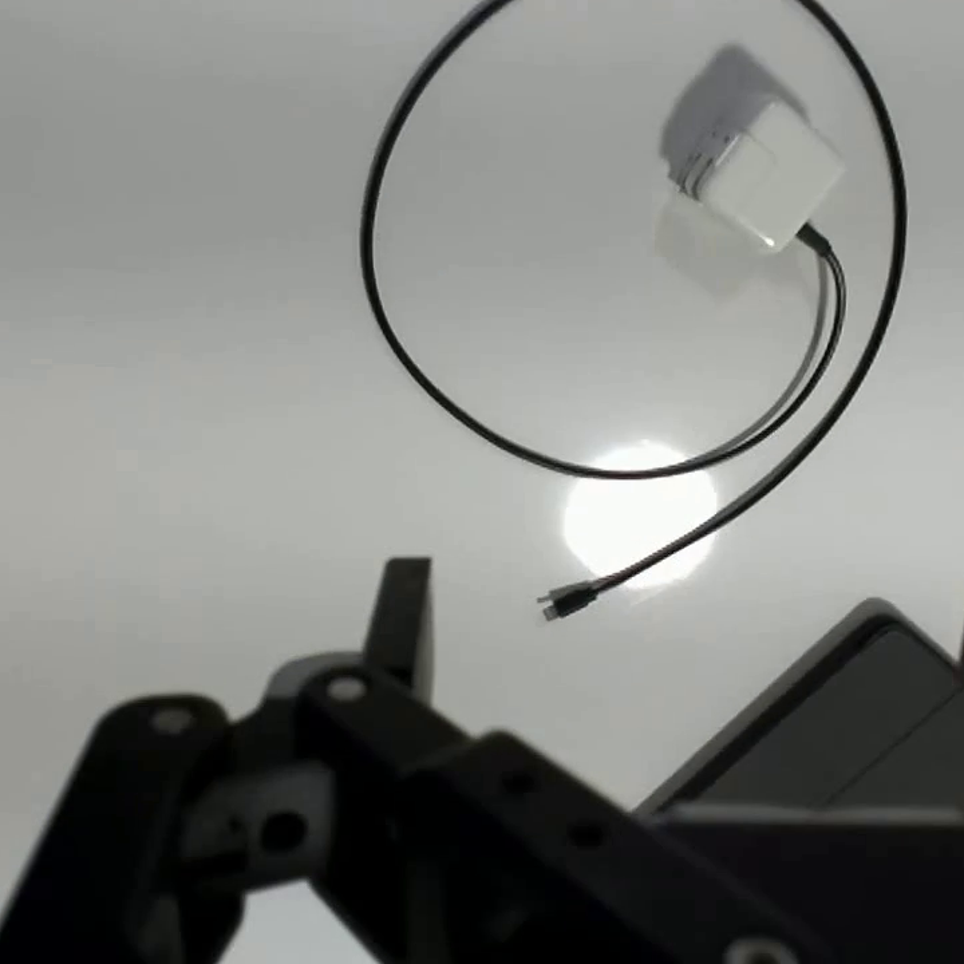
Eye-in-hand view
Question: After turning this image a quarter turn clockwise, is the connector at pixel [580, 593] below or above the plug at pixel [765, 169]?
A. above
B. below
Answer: A.

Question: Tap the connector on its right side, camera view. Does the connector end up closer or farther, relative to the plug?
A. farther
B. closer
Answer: A.

